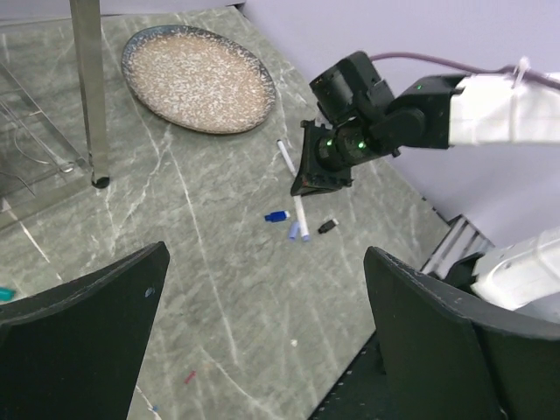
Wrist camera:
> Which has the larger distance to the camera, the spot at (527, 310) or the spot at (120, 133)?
the spot at (527, 310)
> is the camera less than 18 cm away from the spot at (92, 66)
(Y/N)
N
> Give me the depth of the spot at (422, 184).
74 cm
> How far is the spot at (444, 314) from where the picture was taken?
8 cm
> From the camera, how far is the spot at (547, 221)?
62 cm
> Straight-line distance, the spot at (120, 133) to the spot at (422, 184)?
60 cm
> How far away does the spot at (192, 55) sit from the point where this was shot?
64 cm
